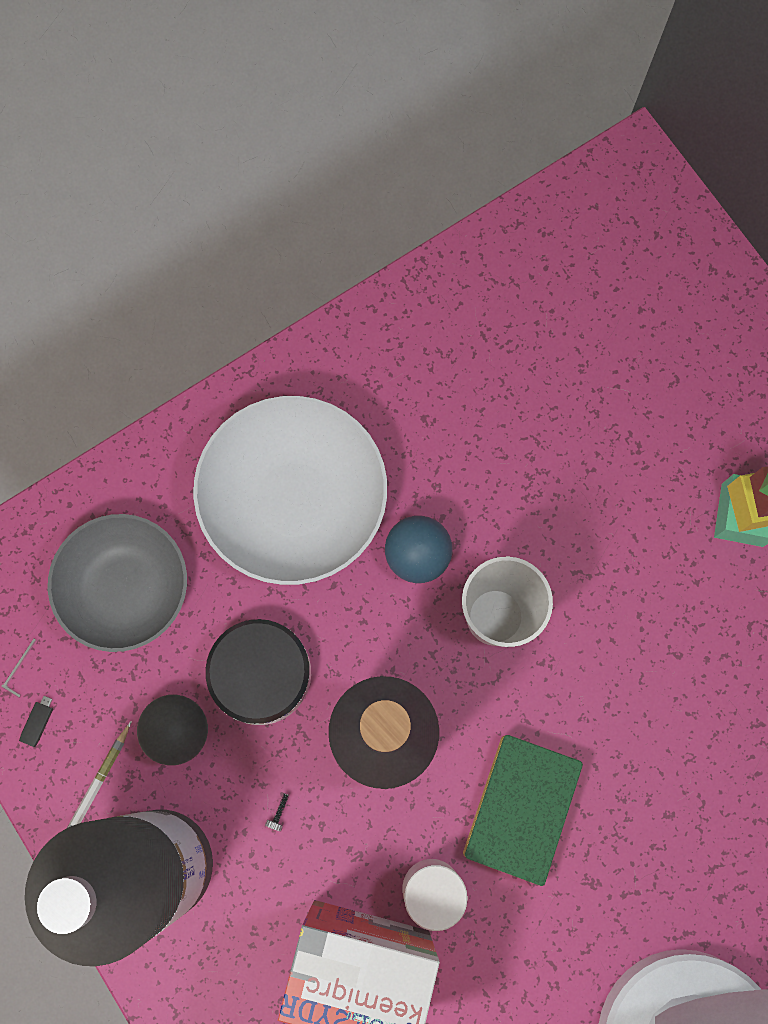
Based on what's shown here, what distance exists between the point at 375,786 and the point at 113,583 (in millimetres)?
334

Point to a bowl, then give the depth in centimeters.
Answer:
(290, 490), 105.8 centimeters

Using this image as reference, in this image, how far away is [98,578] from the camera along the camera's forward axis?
104.1 cm

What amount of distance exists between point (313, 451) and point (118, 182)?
3.348 ft

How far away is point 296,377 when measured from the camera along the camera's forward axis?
108.3 centimetres

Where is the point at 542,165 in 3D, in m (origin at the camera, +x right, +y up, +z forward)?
(0.248, 0.542, 1.914)

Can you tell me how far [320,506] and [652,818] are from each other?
380 mm

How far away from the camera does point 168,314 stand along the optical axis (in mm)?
1858

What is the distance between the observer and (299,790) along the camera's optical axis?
3.312 ft

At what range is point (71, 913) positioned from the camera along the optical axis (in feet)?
2.268

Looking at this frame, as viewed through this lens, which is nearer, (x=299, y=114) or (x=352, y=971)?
(x=352, y=971)

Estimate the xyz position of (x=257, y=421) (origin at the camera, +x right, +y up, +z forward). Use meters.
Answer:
(-0.108, 0.077, 1.044)

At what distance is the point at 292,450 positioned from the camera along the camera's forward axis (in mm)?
1064

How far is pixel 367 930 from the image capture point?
0.888m

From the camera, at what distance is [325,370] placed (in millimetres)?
1085

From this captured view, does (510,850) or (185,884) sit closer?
(185,884)

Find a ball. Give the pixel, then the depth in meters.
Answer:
(172, 730), 0.963 meters

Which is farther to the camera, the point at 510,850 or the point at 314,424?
the point at 314,424

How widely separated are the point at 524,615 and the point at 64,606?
0.383 metres
